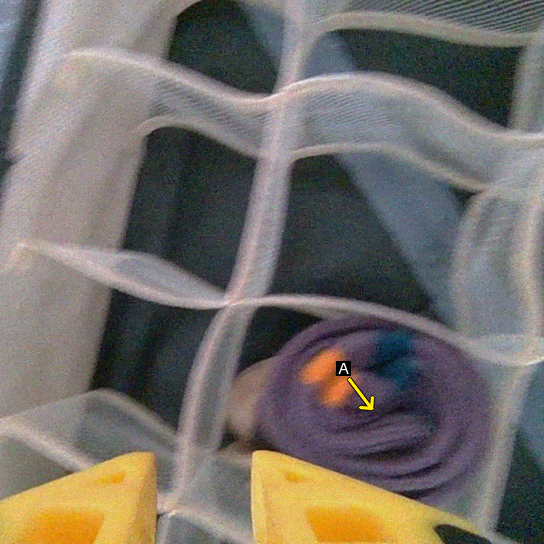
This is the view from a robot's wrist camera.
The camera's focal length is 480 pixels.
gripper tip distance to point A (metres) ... 0.059
